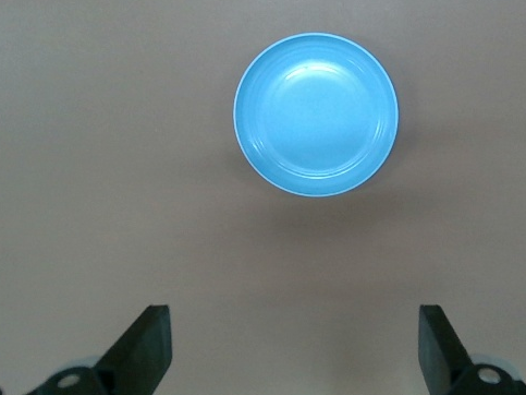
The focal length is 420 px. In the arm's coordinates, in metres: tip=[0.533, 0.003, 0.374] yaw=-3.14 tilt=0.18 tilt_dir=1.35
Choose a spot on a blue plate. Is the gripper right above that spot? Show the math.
Blue plate: pixel (315, 100)
Spot straight below the gripper: (325, 126)
Error right in the image ≈ -0.012 m
Error up in the image ≈ 0.032 m
Image right, in the arm's axes = (cos(yaw), sin(yaw)) = (cos(-3.14), sin(-3.14)) = (-1.000, -0.002)
Image up, in the arm's axes = (-sin(yaw), cos(yaw)) = (0.002, -1.000)
Move = error right × image right + error up × image up = -0.012 × (-1.000, -0.002) + 0.032 × (0.002, -1.000) = (0.012, -0.032) m
Target = tip + move = (0.533, 0.003) + (0.012, -0.032) = (0.545, -0.029) m
Distance to move = √(0.012² + (-0.032)²) = 0.034 m
Lined up (within 0.02 m)? 0.034 ≥ 0.02, so no
